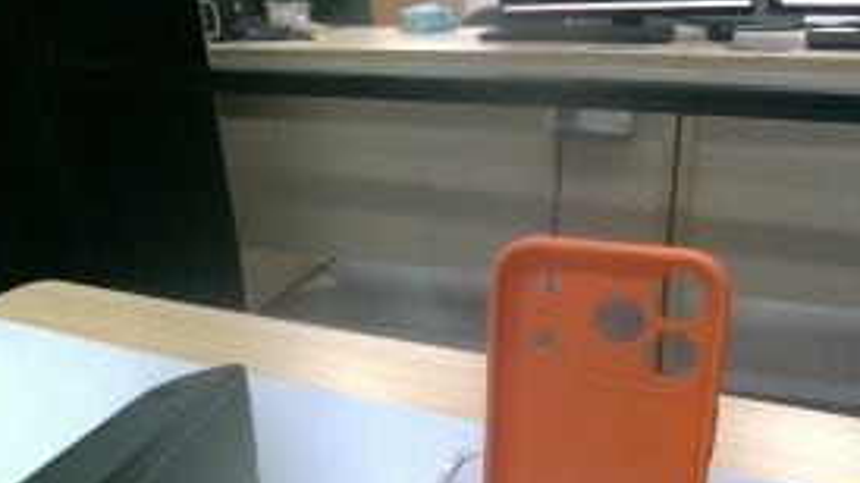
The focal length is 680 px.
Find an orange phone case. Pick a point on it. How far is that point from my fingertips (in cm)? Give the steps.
Where the fingertips would meet: at (576, 380), depth ~ 11.2 cm
Orange phone case: at (601, 399), depth ~ 22.8 cm
Ahead = object depth - fingertip depth = 22.8 - 11.2 = 11.6 cm
Right of the fingertips ~ 1.7 cm
Down from the fingertips ~ 1.3 cm
Total distance = sqrt(ahead**2 + right**2 + down**2) = sqrt(11.6**2 + 1.7**2 + 1.3**2) = 11.8 cm
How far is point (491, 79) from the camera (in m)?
1.01
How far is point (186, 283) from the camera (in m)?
1.45
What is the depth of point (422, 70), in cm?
110.5
